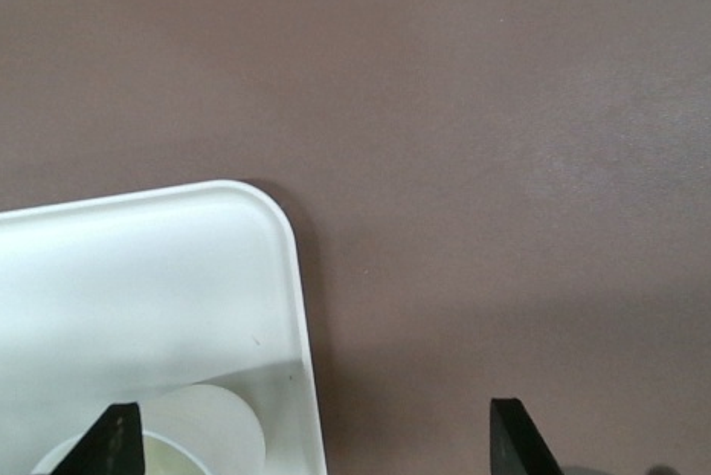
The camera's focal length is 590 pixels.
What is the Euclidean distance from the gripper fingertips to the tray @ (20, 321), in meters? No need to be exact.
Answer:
roughly 0.19 meters
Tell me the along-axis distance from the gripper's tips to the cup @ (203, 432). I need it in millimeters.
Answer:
roughly 53 millimeters
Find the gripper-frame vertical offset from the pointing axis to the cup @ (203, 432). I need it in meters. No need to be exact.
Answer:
down 0.04 meters
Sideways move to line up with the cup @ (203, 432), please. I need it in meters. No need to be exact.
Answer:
left 0.05 meters
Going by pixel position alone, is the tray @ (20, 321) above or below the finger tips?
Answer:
above
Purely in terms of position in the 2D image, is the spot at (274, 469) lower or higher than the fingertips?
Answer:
lower
